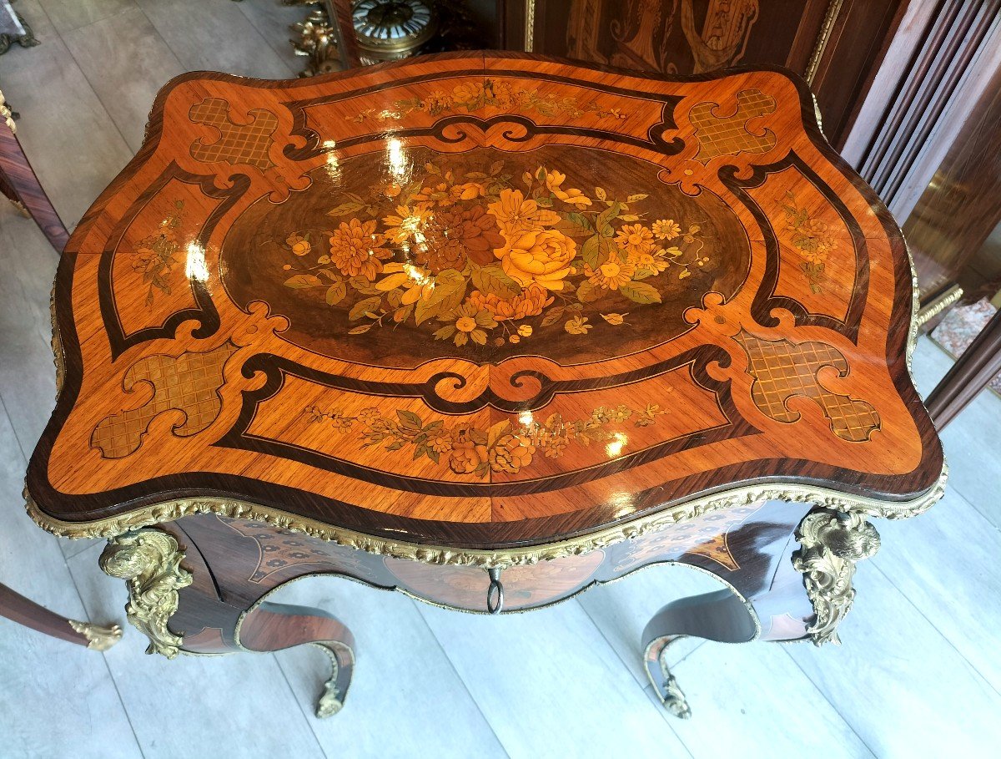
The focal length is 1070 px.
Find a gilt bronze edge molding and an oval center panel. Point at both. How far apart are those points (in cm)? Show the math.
Gilt bronze edge molding: at (486, 559), depth ~ 70.5 cm
Oval center panel: at (485, 255), depth ~ 83.2 cm
Offset across the image ~ 21.5 cm
Depth offset = 83.2 - 70.5 = 12.7 cm
Distance = sqrt(offset across the image**2 + depth offset**2) = sqrt(21.5**2 + 12.7**2) = 25.0 cm
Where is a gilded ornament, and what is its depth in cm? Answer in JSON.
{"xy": [832, 564], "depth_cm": 78.1}
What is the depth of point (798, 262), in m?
0.82
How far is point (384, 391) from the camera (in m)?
0.76
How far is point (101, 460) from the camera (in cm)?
72.6
